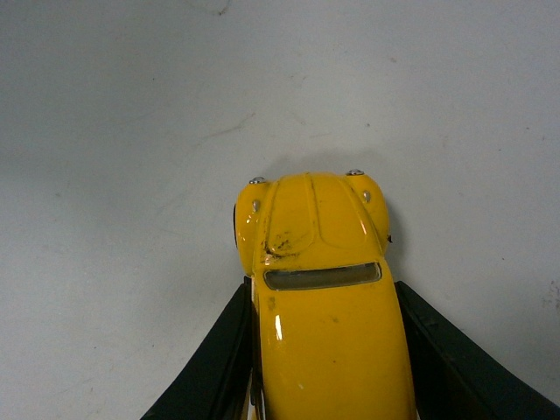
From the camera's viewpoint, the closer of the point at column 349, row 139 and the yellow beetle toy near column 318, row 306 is the yellow beetle toy near column 318, row 306.
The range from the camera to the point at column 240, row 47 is 15 centimetres.
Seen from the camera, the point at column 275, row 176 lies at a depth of 13 centimetres.
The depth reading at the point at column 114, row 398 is 11 centimetres.
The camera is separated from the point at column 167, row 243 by 12 centimetres.
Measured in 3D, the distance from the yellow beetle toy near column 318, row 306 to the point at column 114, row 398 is 8 centimetres.
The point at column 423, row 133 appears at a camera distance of 14 centimetres.
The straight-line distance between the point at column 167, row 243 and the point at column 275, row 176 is 5 centimetres.
